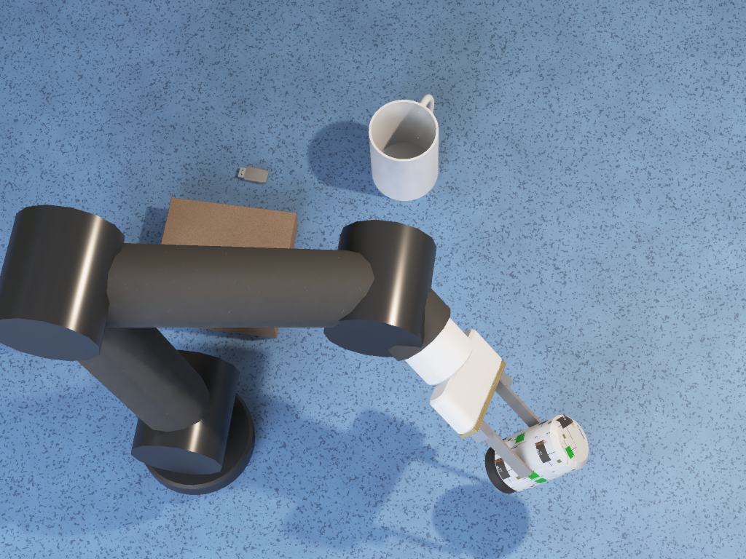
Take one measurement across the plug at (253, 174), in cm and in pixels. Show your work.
True size ≈ 3.8 cm
Edge pixels: (239, 172), (267, 177)
Apparent size = √((267 - 239)² + (177 - 172)²) = 28 px
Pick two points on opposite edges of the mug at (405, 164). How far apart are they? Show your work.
True size ≈ 13.6 cm
Edge pixels: (401, 99), (408, 200)
Apparent size = √((408 - 401)² + (200 - 99)²) = 101 px
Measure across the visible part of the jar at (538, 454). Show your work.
True size ≈ 12.2 cm
Edge pixels: (488, 476), (585, 434)
Apparent size = √((585 - 488)² + (476 - 434)²) = 106 px
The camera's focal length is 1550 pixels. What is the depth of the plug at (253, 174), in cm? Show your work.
Depth = focal length × true size / apparent size = 1550 × 3.8 / 28 = 210.4 cm
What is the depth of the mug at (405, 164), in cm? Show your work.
Depth = focal length × true size / apparent size = 1550 × 13.6 / 101 = 208.7 cm
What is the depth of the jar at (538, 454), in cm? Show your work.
Depth = focal length × true size / apparent size = 1550 × 12.2 / 106 = 178.4 cm
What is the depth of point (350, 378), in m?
1.942
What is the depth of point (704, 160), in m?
2.045
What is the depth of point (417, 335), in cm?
164.1
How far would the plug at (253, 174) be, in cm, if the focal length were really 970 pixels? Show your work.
Depth = focal length × true size / apparent size = 970 × 3.8 / 28 = 131.6 cm
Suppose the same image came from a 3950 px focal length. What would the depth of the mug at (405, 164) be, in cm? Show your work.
Depth = focal length × true size / apparent size = 3950 × 13.6 / 101 = 531.9 cm
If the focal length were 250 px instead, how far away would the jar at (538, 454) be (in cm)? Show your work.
Depth = focal length × true size / apparent size = 250 × 12.2 / 106 = 28.8 cm
